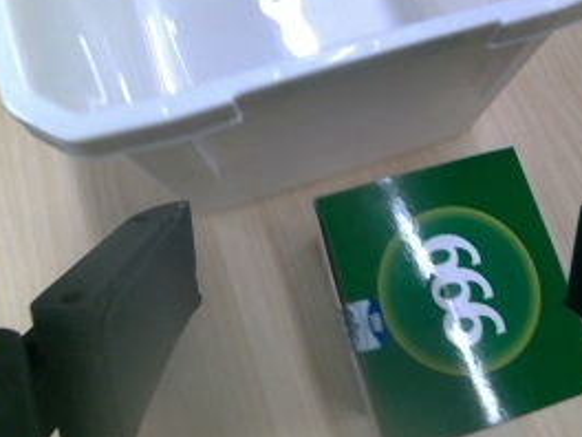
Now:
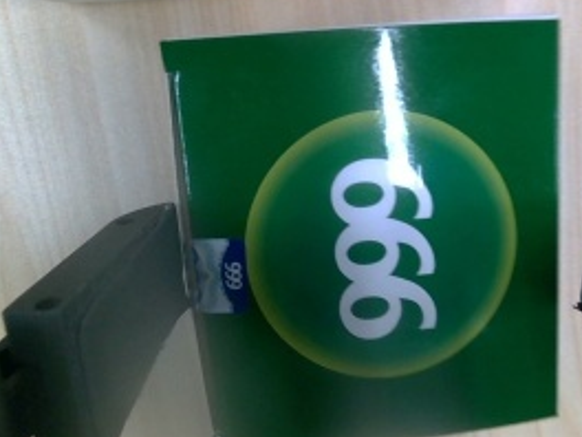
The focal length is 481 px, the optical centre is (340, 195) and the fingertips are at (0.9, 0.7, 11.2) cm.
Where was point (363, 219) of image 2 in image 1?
[443, 271]
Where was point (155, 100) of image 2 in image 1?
[267, 266]
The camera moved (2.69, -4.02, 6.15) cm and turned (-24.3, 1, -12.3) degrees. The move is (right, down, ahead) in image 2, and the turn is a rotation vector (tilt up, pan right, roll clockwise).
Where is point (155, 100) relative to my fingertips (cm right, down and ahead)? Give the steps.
In image 1: (267, 266)
Lens distortion: small
Without the rotation = (267, 266) rotated by (24.3, -1, 12.3) degrees = (264, 40)
Shift in x = 264 - 155 = 109 px
Pixels from centre = 264 - 340 = -76 px
Depth = (focal length · move right - pixels from centre · move ahead) / shift = (481 · 2.69 - (-76) · 6.15) / 109 = (1293.89 - (-467.4)) / 109 = 1761.29 / 109 = 16.2 cm
Right of the camera = (x - centre x) · depth / focal length = (155 - 340) · 16.2 / 481 = -6.2 cm
Down from the camera = (y - centre y) · depth / focal length = (100 - 195) · 16.2 / 481 = -3.2 cm
From the fingertips = (right, down, depth) - fingertips = (-6.2, -3.2, 16.2) - (0.9, 0.7, 11.2) = (-7.1, -3.9, 5.0) cm
Between the fingers? no
